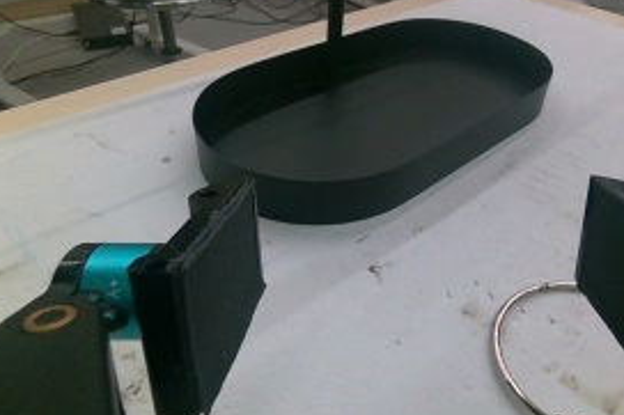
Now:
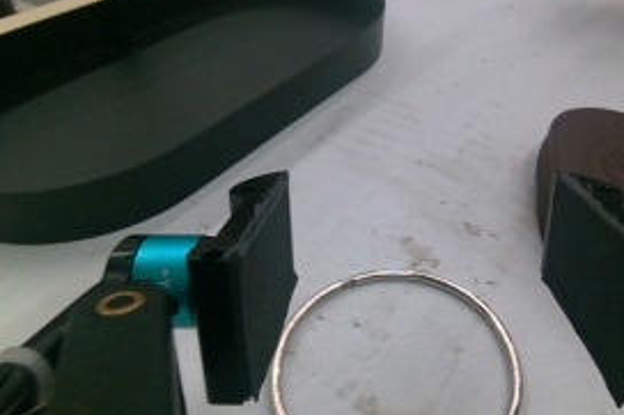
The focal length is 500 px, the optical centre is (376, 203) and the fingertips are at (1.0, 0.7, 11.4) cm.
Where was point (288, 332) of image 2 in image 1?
[501, 317]
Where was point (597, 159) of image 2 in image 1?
out of view
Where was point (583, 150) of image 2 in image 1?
out of view
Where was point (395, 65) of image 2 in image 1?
[555, 120]
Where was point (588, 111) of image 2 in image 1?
out of view
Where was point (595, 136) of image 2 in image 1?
out of view
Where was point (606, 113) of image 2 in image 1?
out of view
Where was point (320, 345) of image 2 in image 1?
[525, 331]
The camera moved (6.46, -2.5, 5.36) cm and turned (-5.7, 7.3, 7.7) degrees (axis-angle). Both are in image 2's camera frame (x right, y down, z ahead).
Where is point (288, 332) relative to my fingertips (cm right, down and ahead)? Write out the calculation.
Same point in image 1: (501, 317)
Lens distortion: small
Corrected for the turn = (501, 317) rotated by (5.7, -7.3, -7.7) degrees = (444, 251)
Disparity in x = 444 − 288 = 156 px
Pixels from centre = 444 − 376 = 68 px
Depth = (focal length × move right − pixels from centre × move ahead) ÷ disparity = (500 × 6.46 − 68 × 5.36) ÷ 156 = (3230 − 364.48) ÷ 156 = 2865.52 ÷ 156 = 18.4 cm
Right of the camera = (x − centre x) × depth ÷ focal length = (288 − 376) × 18.4 ÷ 500 = -3.2 cm
Down from the camera = (y − centre y) × depth ÷ focal length = (332 − 203) × 18.4 ÷ 500 = 4.7 cm
From the fingertips = (right, down, depth) − fingertips = (-3.2, 4.7, 18.4) − (1.0, 0.7, 11.4) = (-4.2, 4.0, 7.0) cm
Would closing now pinch that exact spot? no
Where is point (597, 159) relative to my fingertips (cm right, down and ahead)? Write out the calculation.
Same point in image 1: out of view, so can't triangulate
Depth ≈ 22.9 cm
Right of the camera = (x − centre x) × depth ÷ focal length = (597 − 376) × 22.9 ÷ 500 = 10.1 cm
Down from the camera = (y − centre y) × depth ÷ focal length = (159 − 203) × 22.9 ÷ 500 = -2.0 cm
From the fingertips = (right, down, depth) − fingertips = (10.1, -2.0, 22.9) − (1.0, 0.7, 11.4) = (9.1, -2.7, 11.5) cm
Would closing now pinch that exact spot? no
